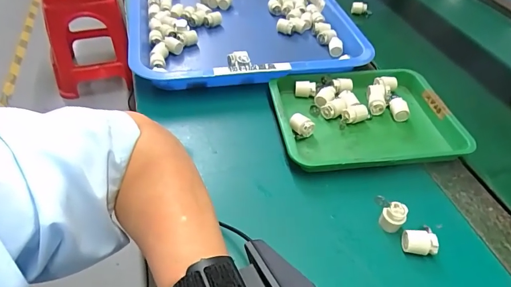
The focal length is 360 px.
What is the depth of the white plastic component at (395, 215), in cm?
34.4
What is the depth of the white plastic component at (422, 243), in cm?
33.2
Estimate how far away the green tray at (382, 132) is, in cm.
44.7
